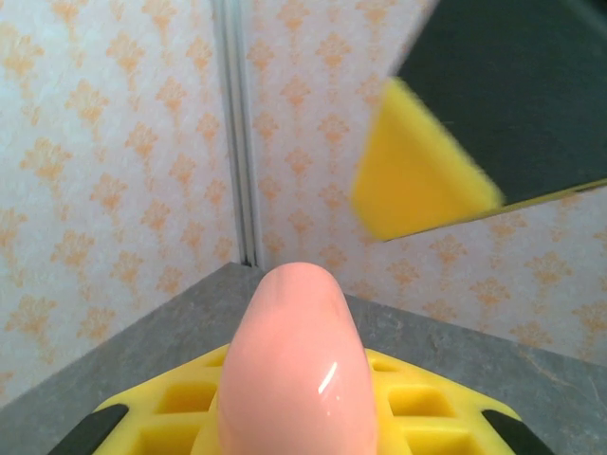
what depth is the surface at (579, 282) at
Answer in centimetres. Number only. 52.8
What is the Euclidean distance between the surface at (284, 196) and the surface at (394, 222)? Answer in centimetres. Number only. 65.8
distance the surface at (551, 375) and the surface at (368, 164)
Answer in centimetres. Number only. 53.8
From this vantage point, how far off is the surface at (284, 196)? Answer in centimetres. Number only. 74.8
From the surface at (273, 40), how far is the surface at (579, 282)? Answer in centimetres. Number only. 60.9
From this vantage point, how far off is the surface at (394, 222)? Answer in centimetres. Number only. 9.5
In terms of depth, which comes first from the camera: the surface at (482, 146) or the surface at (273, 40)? surface at (482, 146)
